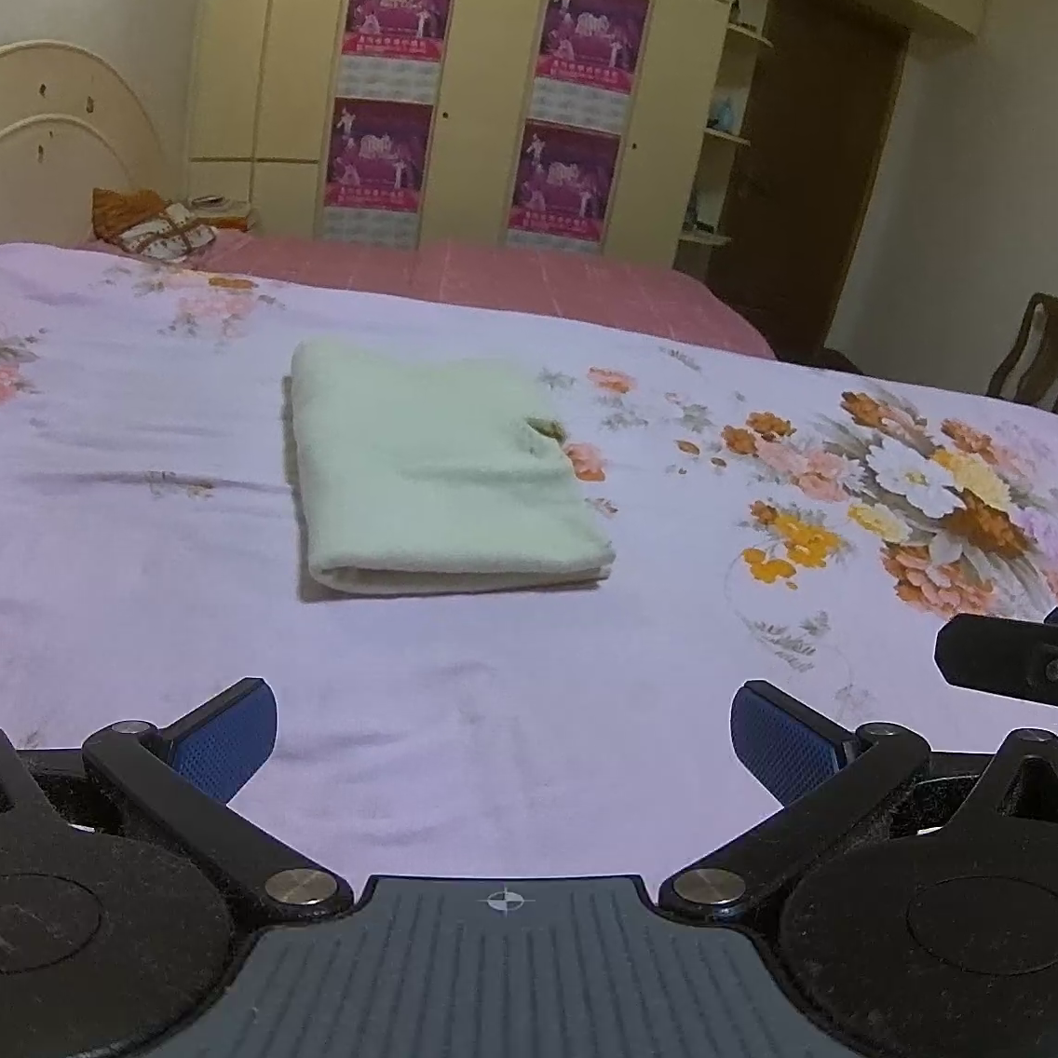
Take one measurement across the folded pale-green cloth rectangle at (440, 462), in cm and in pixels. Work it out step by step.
Real size ~ 18.1 cm
Edges: (290, 470), (565, 456)
Apparent size = sqrt((565 - 290)**2 + (470 - 456)**2) = 275 px
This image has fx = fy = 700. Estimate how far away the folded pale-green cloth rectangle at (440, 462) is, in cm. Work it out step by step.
Distance = focal length * real size / apparent size = 700 * 18.1 / 275 = 46.1 cm
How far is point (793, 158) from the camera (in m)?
2.924
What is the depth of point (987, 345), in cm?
240.4
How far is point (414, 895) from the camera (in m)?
0.061
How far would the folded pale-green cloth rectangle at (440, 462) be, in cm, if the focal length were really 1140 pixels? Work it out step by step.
Distance = focal length * real size / apparent size = 1140 * 18.1 / 275 = 75.0 cm
